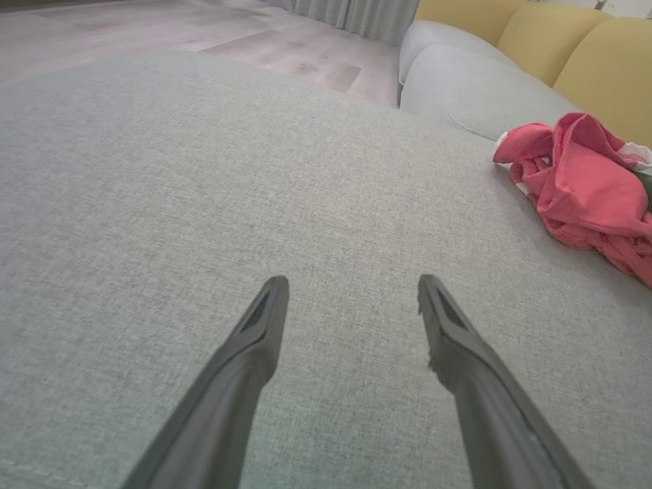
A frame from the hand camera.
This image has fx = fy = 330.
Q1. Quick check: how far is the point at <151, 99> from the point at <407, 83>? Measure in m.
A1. 1.36

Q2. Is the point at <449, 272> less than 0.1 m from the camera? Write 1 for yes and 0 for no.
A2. 0

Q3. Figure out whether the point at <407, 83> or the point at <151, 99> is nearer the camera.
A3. point at <151, 99>

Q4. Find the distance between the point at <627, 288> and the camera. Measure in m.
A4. 0.22

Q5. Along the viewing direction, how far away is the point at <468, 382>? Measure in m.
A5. 0.07

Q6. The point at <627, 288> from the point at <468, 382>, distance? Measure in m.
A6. 0.23

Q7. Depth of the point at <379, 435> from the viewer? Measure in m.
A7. 0.13

